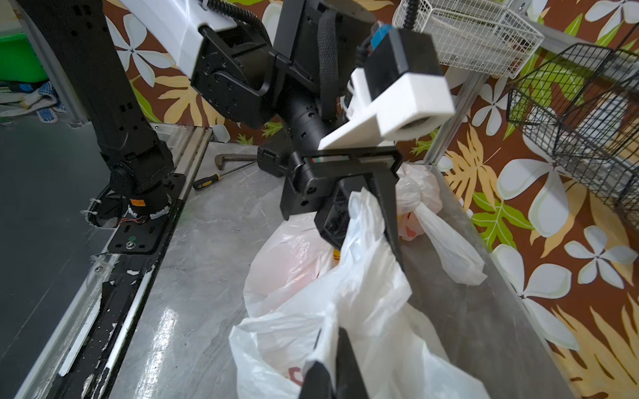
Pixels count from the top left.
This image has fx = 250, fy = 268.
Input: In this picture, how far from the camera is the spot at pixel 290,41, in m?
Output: 0.206
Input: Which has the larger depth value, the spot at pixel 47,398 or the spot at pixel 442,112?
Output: spot at pixel 47,398
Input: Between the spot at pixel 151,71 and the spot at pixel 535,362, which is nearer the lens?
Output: spot at pixel 535,362
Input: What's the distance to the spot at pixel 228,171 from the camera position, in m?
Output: 0.625
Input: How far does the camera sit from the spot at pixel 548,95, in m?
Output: 0.495
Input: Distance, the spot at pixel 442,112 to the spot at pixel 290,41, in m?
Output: 0.145
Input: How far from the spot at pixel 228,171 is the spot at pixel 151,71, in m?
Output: 0.292
